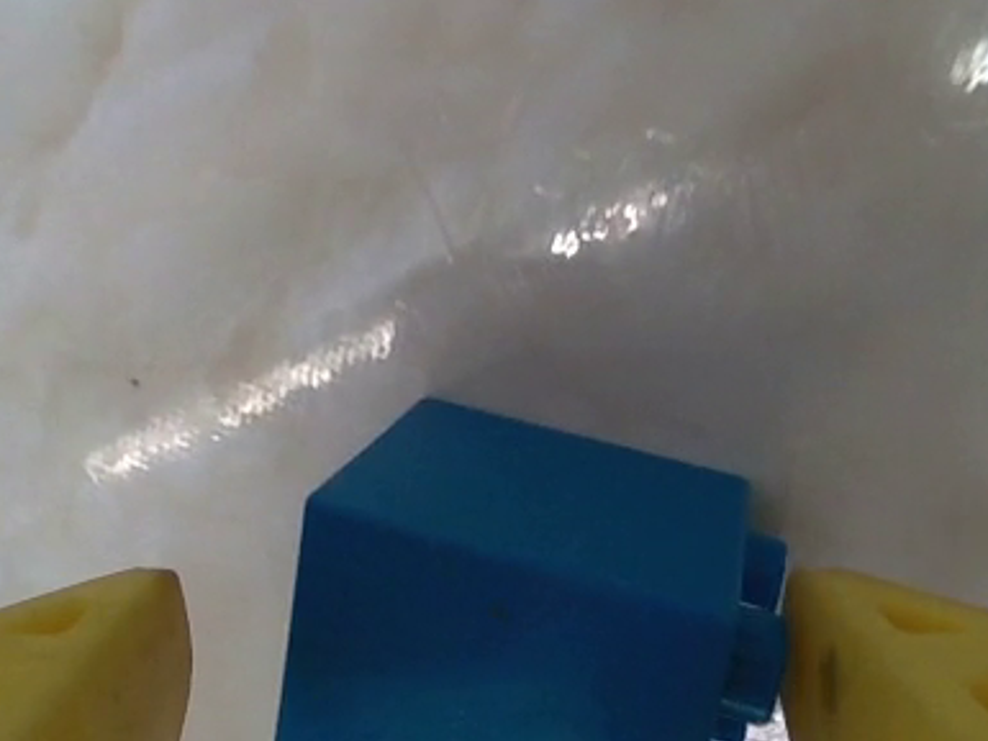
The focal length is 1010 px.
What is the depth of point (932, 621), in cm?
7.9
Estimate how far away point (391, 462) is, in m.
0.101
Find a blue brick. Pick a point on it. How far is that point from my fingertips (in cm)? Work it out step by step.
Where the fingertips would meet: pixel (484, 620), depth ≈ 9.3 cm
Blue brick: pixel (537, 632), depth ≈ 8.7 cm
Forward = object depth - fingertip depth = 8.7 - 9.3 = -0.6 cm
Right of the fingertips ≈ 0.5 cm
Down from the fingertips ≈ -0.1 cm
Straight-line distance = sqrt(forward^2 + right^2 + down^2) = sqrt((-0.6)^2 + 0.5^2 + (-0.1)^2) = 0.8 cm
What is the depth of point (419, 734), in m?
0.091
